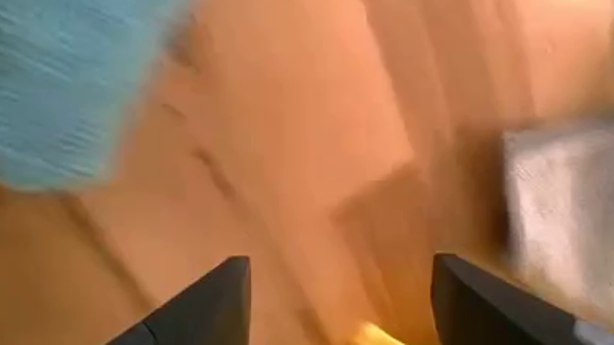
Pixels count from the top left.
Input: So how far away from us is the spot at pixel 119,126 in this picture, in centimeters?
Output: Approx. 12.1 cm.
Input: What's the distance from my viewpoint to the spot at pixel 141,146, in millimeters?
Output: Approx. 126 mm.
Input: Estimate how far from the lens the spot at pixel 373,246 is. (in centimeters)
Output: Approx. 16.3 cm.
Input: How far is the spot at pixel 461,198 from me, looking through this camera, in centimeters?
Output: Approx. 17.5 cm.
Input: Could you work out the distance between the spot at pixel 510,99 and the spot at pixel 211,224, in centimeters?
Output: Approx. 10.8 cm.
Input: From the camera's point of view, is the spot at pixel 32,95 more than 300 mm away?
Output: No.
